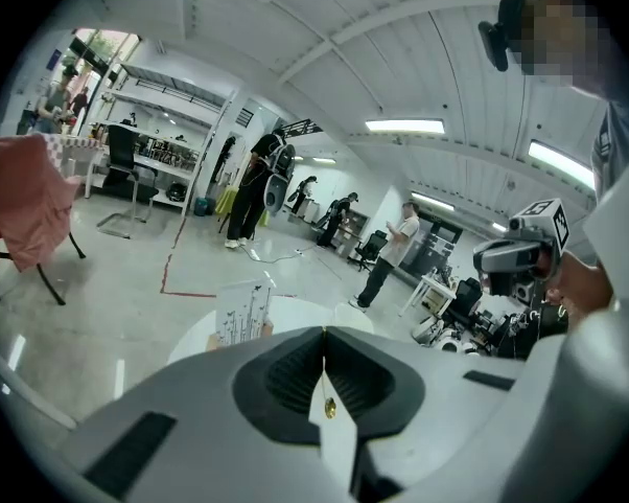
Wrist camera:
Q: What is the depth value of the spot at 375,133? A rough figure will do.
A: ~262cm
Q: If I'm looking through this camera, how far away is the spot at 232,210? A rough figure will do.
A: ~177cm
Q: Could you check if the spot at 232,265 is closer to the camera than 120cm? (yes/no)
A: no
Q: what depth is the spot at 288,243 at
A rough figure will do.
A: ~317cm
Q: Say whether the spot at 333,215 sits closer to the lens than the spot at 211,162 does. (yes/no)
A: no
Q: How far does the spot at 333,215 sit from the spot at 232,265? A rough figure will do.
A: ~268cm
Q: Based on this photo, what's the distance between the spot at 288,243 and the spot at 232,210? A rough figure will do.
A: ~152cm
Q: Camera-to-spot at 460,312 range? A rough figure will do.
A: ~210cm
